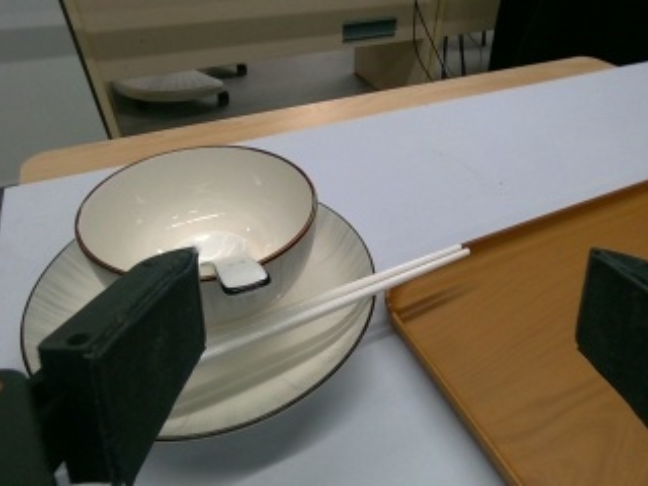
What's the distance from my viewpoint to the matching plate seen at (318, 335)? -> Looks like 9.2 inches.
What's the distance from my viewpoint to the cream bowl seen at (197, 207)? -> Looks like 9.8 inches.
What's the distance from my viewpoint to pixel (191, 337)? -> Looks like 3.5 inches.
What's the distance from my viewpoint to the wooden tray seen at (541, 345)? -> Looks like 9.3 inches.
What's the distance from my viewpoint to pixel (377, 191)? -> Looks like 13.9 inches.
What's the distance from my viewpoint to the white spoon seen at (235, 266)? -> Looks like 6.6 inches.
